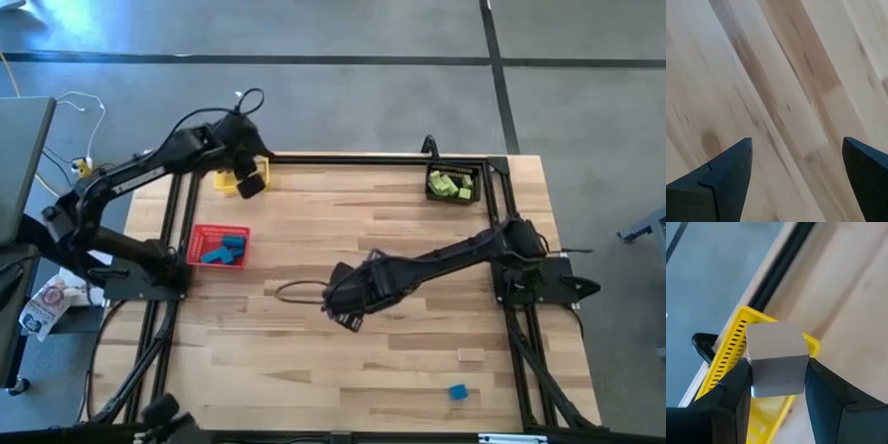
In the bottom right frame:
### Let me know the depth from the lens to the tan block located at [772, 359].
96 millimeters.

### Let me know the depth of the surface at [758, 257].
1249 millimeters.

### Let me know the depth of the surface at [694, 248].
1423 millimeters.

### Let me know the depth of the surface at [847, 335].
273 millimeters.

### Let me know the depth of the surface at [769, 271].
294 millimeters.

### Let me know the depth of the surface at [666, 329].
1413 millimeters.

